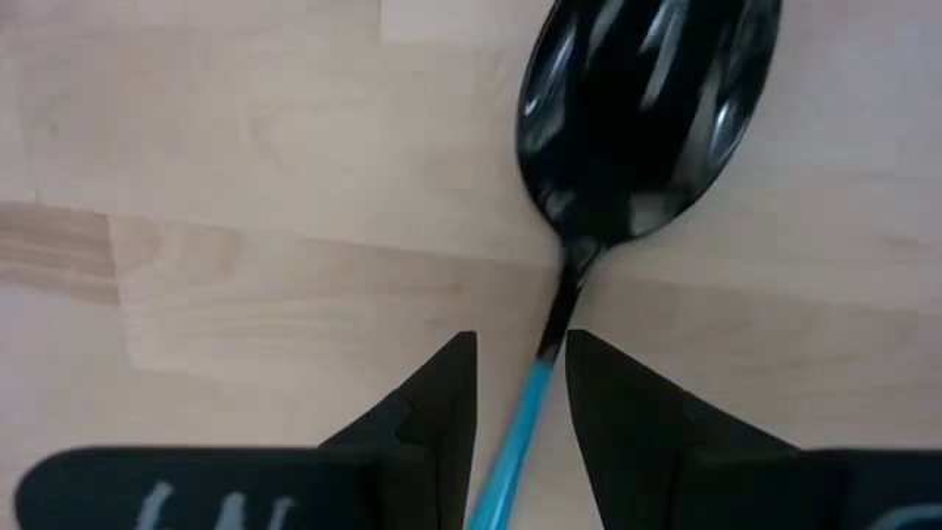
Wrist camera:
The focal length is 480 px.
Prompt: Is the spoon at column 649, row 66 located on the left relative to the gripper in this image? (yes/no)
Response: No.

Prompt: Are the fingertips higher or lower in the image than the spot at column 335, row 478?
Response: Higher.

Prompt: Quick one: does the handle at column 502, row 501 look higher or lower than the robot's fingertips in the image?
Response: Lower.

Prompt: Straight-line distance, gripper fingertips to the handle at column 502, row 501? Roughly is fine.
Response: approx 5 centimeters

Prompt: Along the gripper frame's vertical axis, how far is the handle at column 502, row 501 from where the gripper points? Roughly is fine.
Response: Down by 5 centimeters.

